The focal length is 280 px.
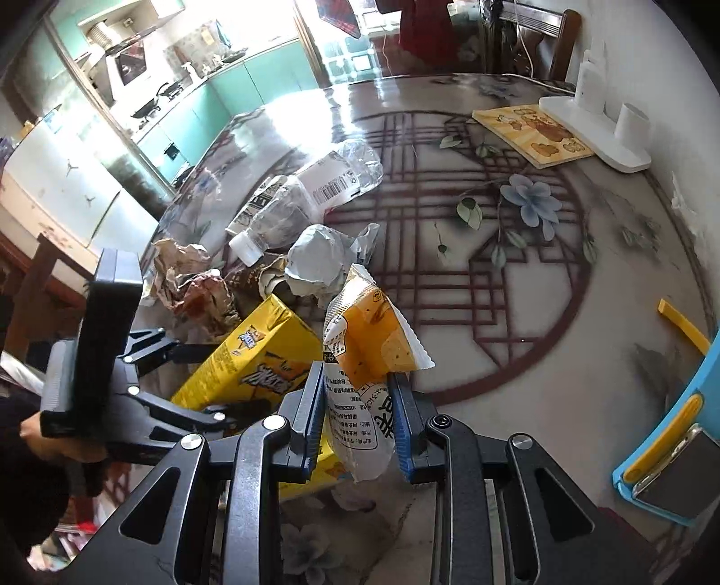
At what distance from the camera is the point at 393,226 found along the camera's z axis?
26.5cm

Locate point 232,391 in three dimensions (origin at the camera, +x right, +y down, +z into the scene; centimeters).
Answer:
(-8.5, 6.6, 17.1)

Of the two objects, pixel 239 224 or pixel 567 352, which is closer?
pixel 567 352

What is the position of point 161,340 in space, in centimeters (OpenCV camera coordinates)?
(-17.2, 4.0, 20.1)

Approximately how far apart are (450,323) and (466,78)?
1.757 feet

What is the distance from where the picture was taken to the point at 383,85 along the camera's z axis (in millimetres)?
452

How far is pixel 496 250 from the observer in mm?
224

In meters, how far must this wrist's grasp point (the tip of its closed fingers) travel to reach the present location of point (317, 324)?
0.113

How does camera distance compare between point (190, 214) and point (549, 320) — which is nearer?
point (549, 320)

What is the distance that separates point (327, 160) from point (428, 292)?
15.5 cm

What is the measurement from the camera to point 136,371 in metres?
0.146

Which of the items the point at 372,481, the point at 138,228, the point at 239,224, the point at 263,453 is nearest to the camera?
the point at 263,453

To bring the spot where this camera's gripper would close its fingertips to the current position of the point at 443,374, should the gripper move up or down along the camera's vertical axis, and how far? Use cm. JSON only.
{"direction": "down", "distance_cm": 2.1}

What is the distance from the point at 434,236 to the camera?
0.813ft

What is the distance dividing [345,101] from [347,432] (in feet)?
1.814

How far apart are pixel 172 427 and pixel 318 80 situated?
120.9 cm

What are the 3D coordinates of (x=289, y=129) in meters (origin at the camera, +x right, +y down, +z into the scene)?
(-0.123, -0.311, 0.440)

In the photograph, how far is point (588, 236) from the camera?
20.2cm

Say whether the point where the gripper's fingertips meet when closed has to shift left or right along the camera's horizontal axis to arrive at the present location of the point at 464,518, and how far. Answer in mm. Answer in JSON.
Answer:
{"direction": "right", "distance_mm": 23}

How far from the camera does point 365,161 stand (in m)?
0.252

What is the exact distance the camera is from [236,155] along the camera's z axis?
17.80 inches

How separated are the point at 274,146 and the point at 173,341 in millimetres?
373

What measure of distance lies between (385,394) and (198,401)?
0.145 metres

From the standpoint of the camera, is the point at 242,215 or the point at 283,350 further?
the point at 242,215

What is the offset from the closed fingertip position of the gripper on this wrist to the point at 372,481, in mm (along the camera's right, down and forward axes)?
(11, 97, 37)

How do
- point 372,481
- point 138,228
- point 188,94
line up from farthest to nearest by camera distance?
1. point 188,94
2. point 138,228
3. point 372,481

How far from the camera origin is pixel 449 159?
0.294 metres
